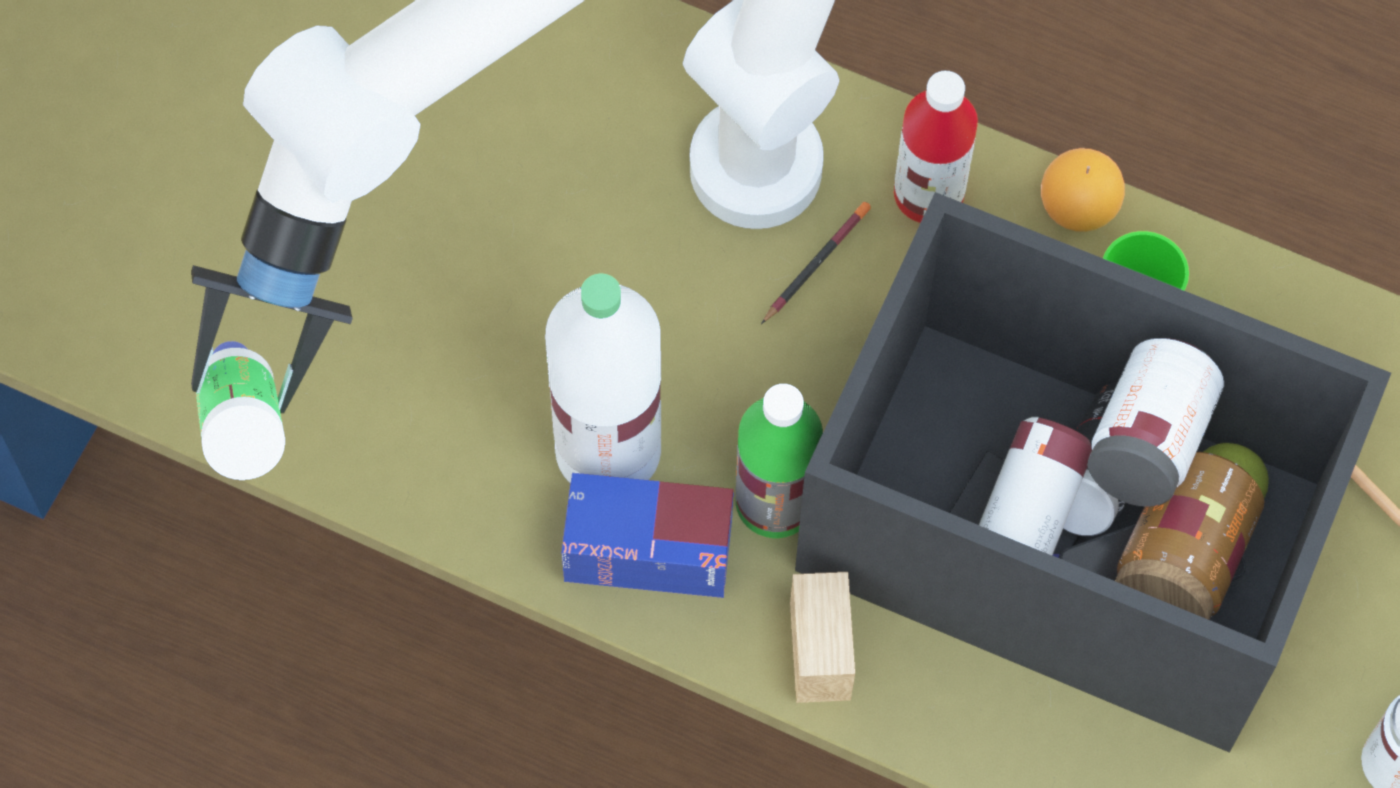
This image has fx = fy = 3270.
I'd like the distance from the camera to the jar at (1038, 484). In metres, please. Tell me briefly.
2.5 meters or so.

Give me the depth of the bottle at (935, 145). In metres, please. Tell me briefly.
Somewhere near 2.7 meters.

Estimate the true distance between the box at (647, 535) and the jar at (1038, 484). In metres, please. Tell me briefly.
Straight line: 0.3 meters.

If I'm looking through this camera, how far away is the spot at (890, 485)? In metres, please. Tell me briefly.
The camera is 2.7 meters from the spot at (890, 485).

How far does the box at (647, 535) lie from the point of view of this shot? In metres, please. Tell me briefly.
Close to 2.6 meters.

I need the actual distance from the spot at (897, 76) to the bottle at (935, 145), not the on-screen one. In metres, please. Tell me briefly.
My estimate is 1.2 meters.

